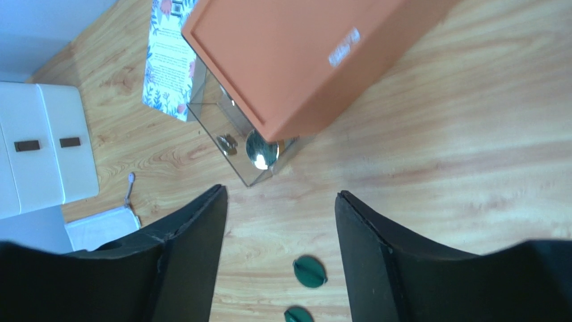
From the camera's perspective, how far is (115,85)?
0.619 metres

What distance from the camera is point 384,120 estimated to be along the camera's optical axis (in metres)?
0.368

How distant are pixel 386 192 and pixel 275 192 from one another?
0.170m

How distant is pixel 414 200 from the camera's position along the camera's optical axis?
36.4 centimetres

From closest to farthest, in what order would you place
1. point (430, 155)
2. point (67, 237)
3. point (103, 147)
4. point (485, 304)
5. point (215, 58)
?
point (485, 304), point (215, 58), point (430, 155), point (103, 147), point (67, 237)

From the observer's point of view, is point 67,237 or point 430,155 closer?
point 430,155

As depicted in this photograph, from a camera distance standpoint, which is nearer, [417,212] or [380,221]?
[380,221]

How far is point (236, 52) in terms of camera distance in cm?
28.9

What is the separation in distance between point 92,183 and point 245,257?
449 mm

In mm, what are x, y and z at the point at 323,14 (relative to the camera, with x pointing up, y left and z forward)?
(123, -34, 242)

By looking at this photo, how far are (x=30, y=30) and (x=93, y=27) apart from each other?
0.415 feet

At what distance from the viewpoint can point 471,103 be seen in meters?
0.320

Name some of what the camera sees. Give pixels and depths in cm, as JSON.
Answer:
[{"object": "gold-rimmed compact", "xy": [262, 149], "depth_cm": 39.7}, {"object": "floral booklet", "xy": [168, 57], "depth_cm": 49.9}]

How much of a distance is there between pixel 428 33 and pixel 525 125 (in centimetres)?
14.4

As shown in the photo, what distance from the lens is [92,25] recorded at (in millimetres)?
628

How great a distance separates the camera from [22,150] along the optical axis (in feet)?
1.933

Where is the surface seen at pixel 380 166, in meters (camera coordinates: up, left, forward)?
(-0.009, -0.129, 0.379)

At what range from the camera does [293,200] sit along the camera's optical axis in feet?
1.474
